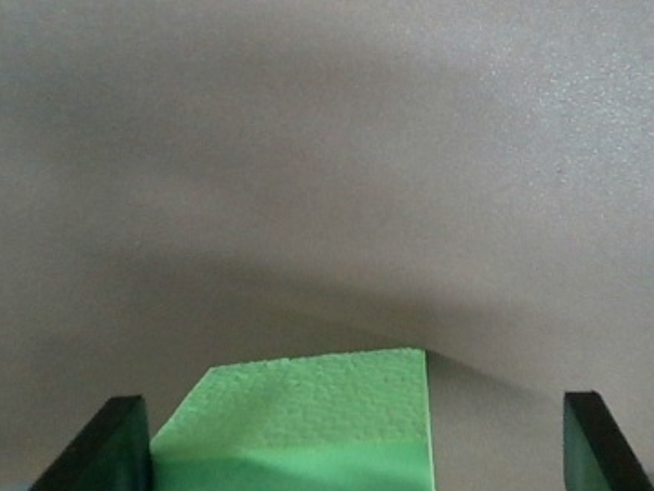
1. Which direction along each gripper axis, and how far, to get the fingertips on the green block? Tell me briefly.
1.1 cm to the left, 0.1 cm down and 2.7 cm back, relative to the hand.
